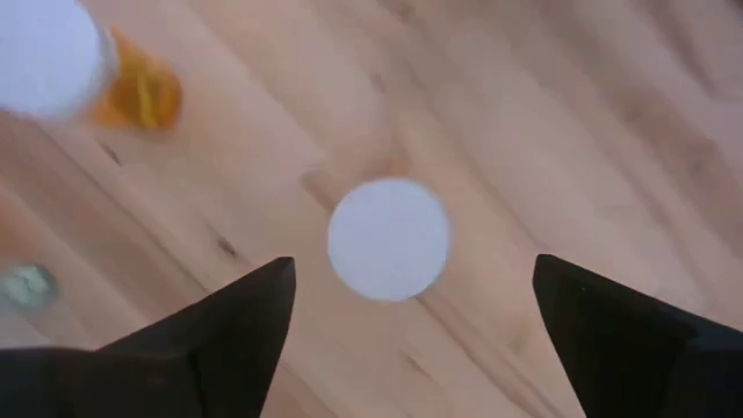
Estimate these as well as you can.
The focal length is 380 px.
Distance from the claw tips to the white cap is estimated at 3.0 cm.
